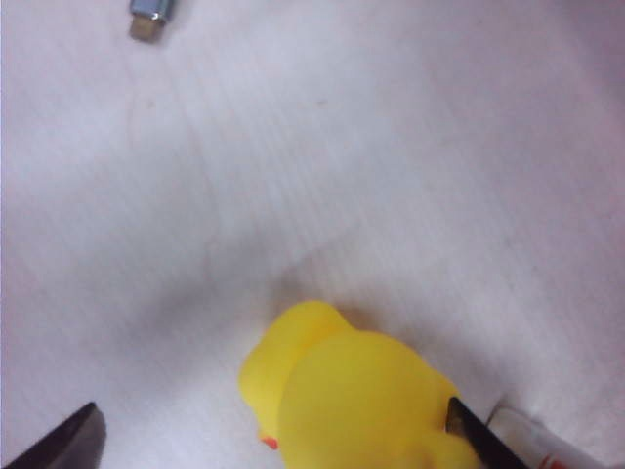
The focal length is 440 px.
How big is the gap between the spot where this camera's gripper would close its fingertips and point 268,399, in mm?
18

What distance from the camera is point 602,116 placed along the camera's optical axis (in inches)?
5.73

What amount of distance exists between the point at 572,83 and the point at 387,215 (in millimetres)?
75

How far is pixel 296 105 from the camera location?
14.0 centimetres

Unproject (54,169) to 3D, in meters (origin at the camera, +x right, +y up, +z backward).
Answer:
(-0.080, 0.019, -0.135)

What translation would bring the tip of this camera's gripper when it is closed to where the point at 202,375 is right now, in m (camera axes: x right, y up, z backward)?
(-0.026, -0.006, -0.039)

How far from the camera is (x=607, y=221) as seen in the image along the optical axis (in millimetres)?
144

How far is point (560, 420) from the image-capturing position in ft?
0.459

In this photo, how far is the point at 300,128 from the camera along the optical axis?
14.0 centimetres

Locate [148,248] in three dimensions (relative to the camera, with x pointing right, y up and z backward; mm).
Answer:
(-52, -5, -136)

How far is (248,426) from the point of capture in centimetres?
13.5

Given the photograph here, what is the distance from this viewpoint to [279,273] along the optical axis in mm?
137

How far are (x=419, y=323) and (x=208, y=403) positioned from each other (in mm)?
69

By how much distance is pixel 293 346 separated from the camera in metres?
0.114

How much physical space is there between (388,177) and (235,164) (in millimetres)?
48

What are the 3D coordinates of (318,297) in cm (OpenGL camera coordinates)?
(0.0, -2.0, -13.8)

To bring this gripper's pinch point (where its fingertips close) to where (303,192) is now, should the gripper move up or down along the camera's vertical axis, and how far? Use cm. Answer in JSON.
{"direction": "up", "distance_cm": 5.0}

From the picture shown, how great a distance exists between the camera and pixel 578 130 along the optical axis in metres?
0.145

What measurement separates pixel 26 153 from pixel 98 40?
0.135 ft

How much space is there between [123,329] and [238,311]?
0.035 meters

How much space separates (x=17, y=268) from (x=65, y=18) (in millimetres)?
78

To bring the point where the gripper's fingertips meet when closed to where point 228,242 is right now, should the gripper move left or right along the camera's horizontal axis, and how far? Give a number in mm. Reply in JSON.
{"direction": "left", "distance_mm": 19}
